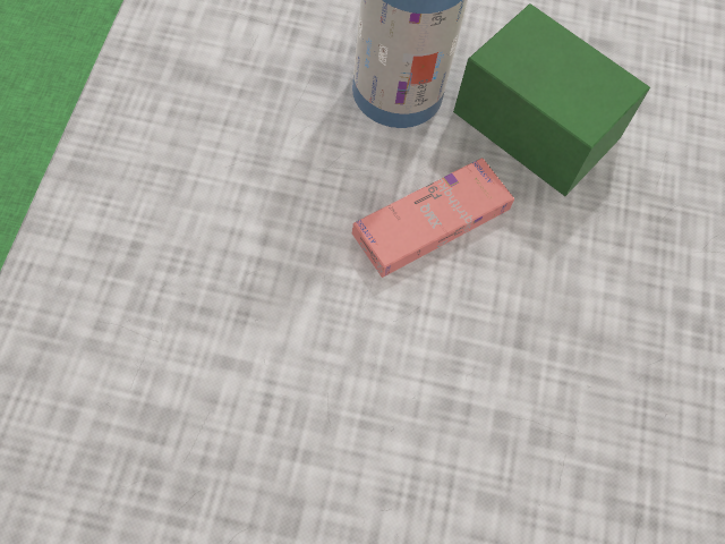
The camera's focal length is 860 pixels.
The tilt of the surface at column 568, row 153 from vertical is 0 deg.
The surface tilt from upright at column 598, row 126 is 90 deg.
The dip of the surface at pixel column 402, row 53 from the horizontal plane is 90 deg.
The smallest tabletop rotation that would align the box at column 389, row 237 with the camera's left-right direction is 32 deg.
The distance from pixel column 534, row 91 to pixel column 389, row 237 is 118 millimeters.
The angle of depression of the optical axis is 64 deg.
